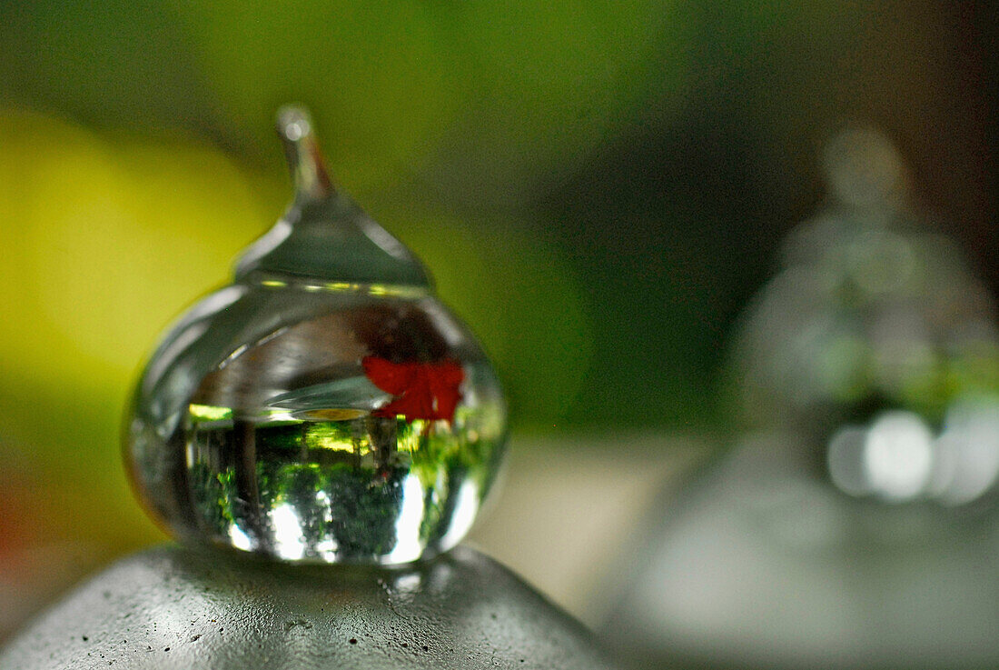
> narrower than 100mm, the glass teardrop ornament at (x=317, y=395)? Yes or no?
yes
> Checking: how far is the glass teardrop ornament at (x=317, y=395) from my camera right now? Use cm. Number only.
16.6
